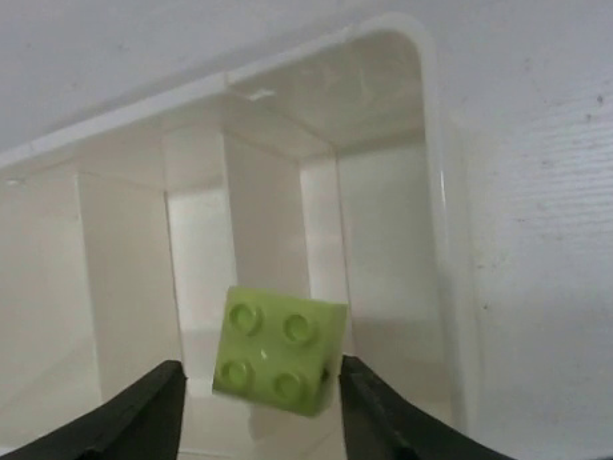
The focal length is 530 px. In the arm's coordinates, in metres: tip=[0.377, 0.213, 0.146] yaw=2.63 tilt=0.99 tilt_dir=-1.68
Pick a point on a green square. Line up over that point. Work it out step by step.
Green square: at (279, 359)
Spot straight below the gripper: (261, 370)
Offset right in the image: about 0.008 m
Offset up in the image: about 0.004 m
Image right, in the arm's axes = (cos(yaw), sin(yaw)) = (cos(2.63), sin(2.63)) = (-0.872, 0.490)
Image up, in the arm's axes = (-sin(yaw), cos(yaw)) = (-0.490, -0.872)
Move = offset right * image right + offset up * image up = 0.008 * (-0.872, 0.490) + 0.004 * (-0.490, -0.872) = (-0.009, 0.000) m
Target = tip + move = (0.377, 0.213) + (-0.009, 0.000) = (0.368, 0.213) m
Length of the move = sqrt((-0.009)^2 + 0.000^2) = 0.009 m
Lined up already (within 0.02 m)? 0.009 < 0.02, so yes
